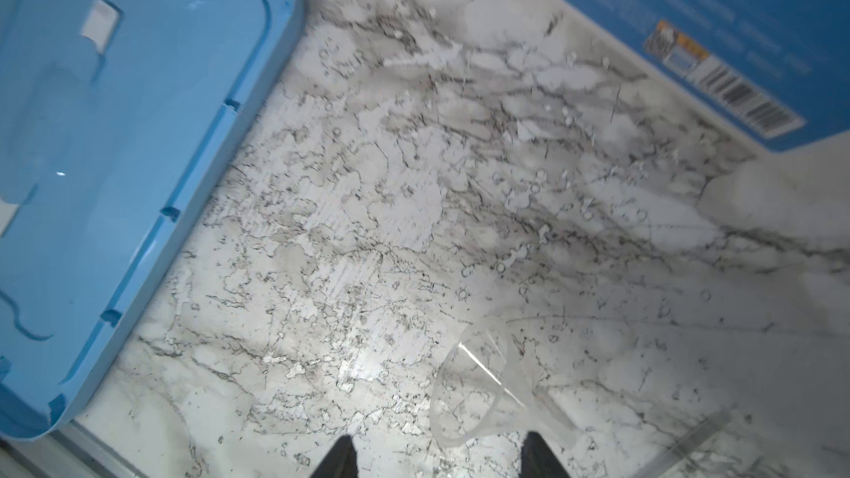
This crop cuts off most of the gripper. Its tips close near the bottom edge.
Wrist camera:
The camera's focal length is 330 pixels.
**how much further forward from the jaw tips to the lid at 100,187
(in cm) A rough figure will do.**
Approx. 16 cm

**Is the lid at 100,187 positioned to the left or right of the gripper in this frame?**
Left

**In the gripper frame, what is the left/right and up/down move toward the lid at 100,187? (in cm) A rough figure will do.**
Left 21 cm; up 3 cm

